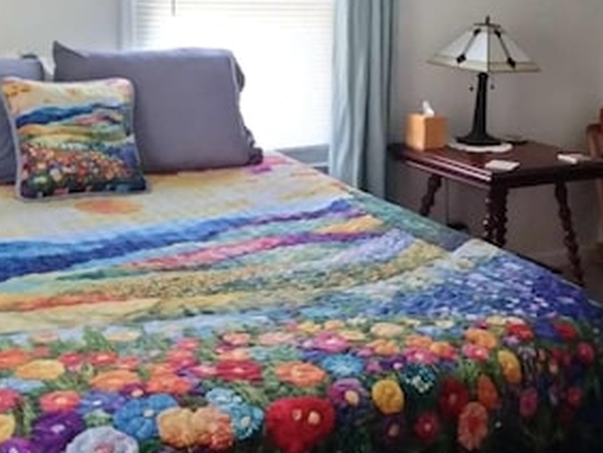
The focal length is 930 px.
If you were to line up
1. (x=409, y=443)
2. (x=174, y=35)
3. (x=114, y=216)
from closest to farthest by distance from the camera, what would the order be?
(x=409, y=443), (x=114, y=216), (x=174, y=35)

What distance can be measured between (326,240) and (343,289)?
354mm

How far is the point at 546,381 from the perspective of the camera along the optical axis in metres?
1.81

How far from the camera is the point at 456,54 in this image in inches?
142

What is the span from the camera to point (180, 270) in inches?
86.3

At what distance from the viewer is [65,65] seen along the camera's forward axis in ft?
9.90

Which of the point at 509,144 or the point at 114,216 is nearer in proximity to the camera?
the point at 114,216

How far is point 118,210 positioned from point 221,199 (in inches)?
11.4

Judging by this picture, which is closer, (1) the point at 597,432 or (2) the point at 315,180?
(1) the point at 597,432

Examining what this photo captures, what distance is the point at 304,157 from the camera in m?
3.70

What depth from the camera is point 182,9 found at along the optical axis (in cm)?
334

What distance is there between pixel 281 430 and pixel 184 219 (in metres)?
1.12

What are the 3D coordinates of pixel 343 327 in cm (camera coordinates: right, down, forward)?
(8, 20, 185)

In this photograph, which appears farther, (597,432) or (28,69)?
(28,69)

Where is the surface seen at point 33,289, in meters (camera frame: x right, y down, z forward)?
(-0.55, 0.13, 2.07)

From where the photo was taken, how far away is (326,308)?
1954 mm

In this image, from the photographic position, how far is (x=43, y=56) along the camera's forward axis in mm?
3197

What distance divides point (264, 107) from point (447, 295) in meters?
1.75

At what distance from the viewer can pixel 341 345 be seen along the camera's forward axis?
1.77m

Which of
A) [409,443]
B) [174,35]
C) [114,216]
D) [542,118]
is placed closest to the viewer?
[409,443]

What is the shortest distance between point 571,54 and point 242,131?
182cm

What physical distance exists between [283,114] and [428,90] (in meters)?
0.66

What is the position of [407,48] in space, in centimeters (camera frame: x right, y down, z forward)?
(43, -73, 376)
